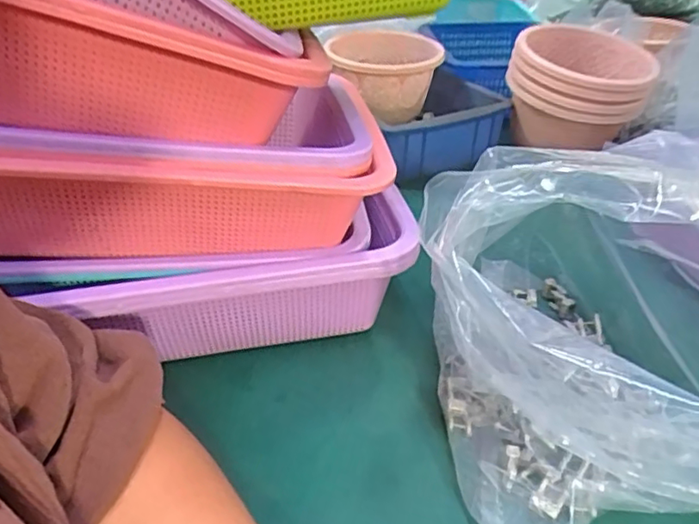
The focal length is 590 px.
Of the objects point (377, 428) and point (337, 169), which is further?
point (377, 428)

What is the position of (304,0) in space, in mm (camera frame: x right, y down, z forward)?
(-24, -138, 315)

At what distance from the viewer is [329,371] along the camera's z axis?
0.42 metres

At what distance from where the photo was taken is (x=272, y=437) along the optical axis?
1.208ft

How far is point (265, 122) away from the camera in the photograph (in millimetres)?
336

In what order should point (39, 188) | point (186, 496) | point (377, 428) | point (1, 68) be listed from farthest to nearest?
1. point (377, 428)
2. point (39, 188)
3. point (1, 68)
4. point (186, 496)

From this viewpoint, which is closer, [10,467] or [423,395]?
[10,467]

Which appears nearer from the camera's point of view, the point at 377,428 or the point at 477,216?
the point at 477,216

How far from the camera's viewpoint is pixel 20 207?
0.34 metres

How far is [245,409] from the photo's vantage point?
386mm

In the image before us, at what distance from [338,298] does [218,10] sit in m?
0.20

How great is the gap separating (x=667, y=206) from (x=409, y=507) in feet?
0.74

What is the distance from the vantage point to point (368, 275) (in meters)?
0.39

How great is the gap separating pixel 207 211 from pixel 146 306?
0.07 m

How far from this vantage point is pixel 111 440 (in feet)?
0.87

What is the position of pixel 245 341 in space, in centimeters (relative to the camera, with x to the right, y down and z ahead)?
(-7.5, 5.7, 42.6)

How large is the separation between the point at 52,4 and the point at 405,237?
0.23m

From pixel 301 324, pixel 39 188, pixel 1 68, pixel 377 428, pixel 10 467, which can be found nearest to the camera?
pixel 10 467

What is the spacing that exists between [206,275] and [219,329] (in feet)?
0.18

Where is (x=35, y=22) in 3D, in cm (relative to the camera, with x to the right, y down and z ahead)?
(-14.5, -11.0, 27.6)

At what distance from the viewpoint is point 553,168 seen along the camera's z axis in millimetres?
343

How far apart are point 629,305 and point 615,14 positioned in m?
0.79

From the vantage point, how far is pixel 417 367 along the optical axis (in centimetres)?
42.6
